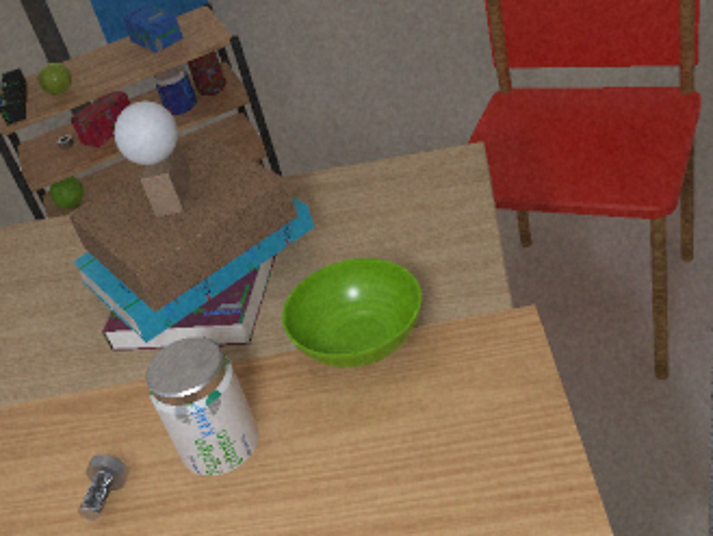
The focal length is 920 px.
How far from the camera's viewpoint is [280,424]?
86.8 centimetres

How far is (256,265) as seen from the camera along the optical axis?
1008 mm

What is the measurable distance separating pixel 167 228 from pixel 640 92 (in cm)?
137.4

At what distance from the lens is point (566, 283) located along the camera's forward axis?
2.29 m

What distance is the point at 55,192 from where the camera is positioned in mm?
2113

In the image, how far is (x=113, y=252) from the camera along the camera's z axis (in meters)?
0.94

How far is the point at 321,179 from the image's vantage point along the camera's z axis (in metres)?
1.17

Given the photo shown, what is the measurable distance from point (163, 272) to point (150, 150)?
125mm

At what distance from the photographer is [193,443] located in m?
0.80

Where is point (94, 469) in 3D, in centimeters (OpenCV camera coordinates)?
(-24.1, 18.6, 82.9)

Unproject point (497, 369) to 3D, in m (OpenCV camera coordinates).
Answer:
(0.128, 0.093, 0.866)

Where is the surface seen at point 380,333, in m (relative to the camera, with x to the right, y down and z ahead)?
(0.023, 0.065, 0.928)

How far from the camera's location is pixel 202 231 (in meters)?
0.93

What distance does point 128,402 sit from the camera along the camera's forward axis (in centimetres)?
93.1
